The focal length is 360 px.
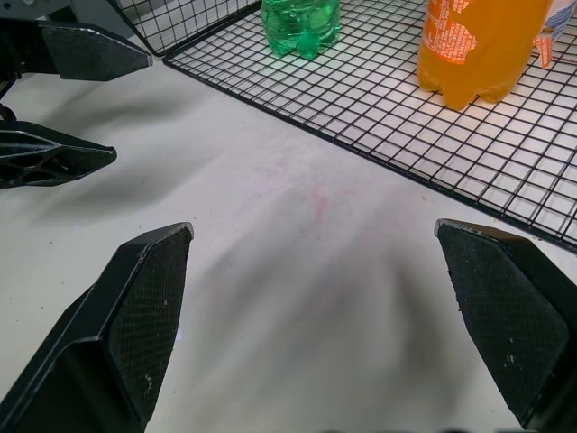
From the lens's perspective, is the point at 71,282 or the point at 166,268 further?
the point at 71,282

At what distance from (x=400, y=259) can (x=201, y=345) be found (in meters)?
0.092

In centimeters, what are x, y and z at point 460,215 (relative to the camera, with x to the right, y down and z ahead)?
(8.4, -0.1, 16.9)

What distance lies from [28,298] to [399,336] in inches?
6.64

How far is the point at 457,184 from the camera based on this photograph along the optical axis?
7.14 inches

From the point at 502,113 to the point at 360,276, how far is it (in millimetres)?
143

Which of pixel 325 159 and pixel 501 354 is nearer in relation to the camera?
pixel 501 354

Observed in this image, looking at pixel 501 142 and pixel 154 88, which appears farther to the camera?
pixel 154 88

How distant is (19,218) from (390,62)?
0.870ft

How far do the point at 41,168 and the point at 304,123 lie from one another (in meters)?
0.148

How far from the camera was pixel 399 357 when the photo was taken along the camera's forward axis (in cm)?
13.1

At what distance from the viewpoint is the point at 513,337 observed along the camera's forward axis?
0.232 feet

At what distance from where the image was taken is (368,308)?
145mm

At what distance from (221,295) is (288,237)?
0.042 metres

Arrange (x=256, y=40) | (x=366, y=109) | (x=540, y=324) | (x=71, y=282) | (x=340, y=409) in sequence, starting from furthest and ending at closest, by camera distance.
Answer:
(x=256, y=40) > (x=366, y=109) > (x=71, y=282) > (x=340, y=409) > (x=540, y=324)

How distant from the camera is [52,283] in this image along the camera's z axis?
0.560 ft

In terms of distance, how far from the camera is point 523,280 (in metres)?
0.067

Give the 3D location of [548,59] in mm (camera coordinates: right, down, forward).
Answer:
(164, -97, 219)

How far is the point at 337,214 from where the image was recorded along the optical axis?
0.586 ft

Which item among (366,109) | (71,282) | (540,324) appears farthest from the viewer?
(366,109)

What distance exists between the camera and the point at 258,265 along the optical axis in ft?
0.542

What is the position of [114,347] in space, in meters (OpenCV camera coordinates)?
(-0.028, 0.022, 0.059)

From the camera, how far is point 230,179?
0.205m
